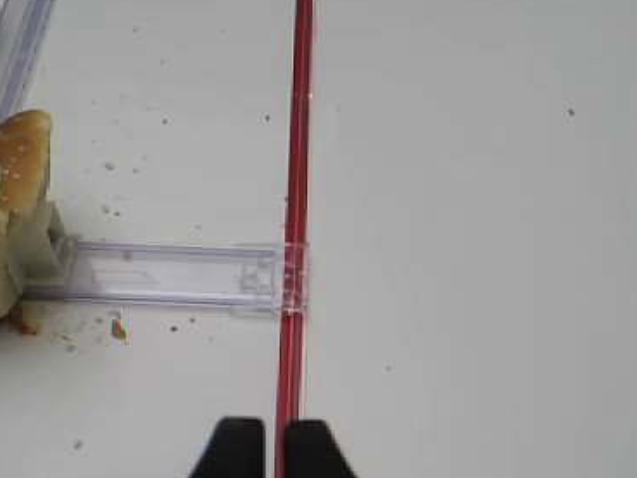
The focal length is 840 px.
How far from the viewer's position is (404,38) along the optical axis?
50.1 centimetres

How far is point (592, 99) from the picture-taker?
0.479 meters

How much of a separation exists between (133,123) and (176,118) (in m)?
0.023

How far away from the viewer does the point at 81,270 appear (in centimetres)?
39.1

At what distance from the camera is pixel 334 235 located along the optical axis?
1.351 ft

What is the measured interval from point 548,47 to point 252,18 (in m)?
0.174

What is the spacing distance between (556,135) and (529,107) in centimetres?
2.3

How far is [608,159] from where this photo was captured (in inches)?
17.81

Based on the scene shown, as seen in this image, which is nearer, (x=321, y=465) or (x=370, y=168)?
(x=321, y=465)

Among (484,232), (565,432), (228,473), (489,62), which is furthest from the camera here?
(489,62)

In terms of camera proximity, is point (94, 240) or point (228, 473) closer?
point (228, 473)

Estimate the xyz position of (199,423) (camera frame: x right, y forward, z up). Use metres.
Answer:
(-0.050, 0.351, -0.078)

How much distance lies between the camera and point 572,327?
390 millimetres

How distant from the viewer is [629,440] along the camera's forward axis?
14.16 inches

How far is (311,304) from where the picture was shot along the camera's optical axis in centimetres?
38.7

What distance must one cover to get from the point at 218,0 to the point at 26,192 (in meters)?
0.231

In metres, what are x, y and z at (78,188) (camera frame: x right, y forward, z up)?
(-0.121, 0.420, 0.025)

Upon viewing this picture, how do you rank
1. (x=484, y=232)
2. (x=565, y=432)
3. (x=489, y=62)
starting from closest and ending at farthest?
(x=565, y=432)
(x=484, y=232)
(x=489, y=62)

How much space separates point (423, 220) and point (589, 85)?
0.463 feet

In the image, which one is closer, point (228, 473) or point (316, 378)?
point (228, 473)

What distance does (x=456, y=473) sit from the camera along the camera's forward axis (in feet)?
1.130

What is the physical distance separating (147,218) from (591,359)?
0.217 metres

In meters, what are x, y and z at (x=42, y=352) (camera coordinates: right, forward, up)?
(-0.121, 0.365, -0.050)
